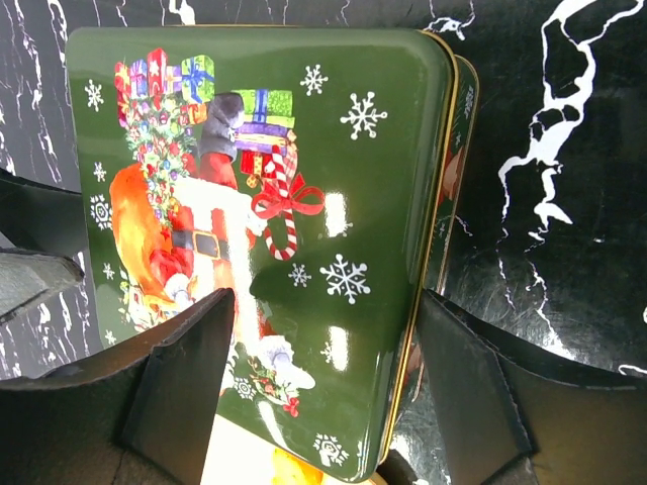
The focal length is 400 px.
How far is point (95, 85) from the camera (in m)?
0.17
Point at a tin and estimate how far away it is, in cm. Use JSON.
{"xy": [277, 167], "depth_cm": 13.2}
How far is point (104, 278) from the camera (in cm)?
20.1
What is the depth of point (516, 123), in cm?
15.1
